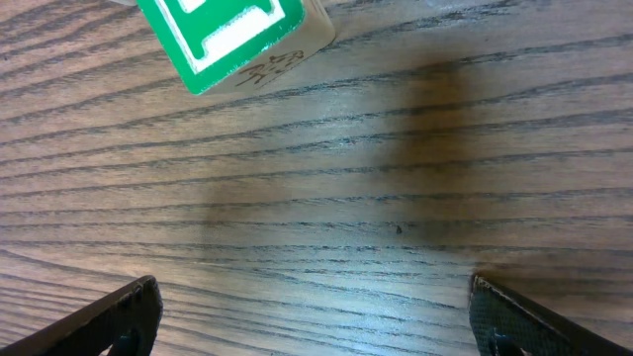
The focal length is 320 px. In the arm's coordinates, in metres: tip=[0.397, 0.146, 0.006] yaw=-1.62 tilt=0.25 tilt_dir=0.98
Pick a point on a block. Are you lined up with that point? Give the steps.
Block: pixel (233, 41)
Spot straight below the gripper: (322, 266)
Gap right in the picture ~ -0.012 m
Gap up in the picture ~ 0.068 m
Picture right, in the arm's axes = (cos(yaw), sin(yaw)) = (cos(-1.62), sin(-1.62)) = (-0.049, -0.999)
Picture up, in the arm's axes = (-sin(yaw), cos(yaw)) = (0.999, -0.049)
Move = gap right * picture right + gap up * picture up = -0.012 * (-0.049, -0.999) + 0.068 * (0.999, -0.049) = (0.069, 0.009) m
New position = tip + move = (0.397, 0.146) + (0.069, 0.009) = (0.466, 0.155) m
Distance to move = sqrt(0.069**2 + 0.009**2) = 0.070 m
Lined up (within 0.02 m)? 0.070 >= 0.02, so no
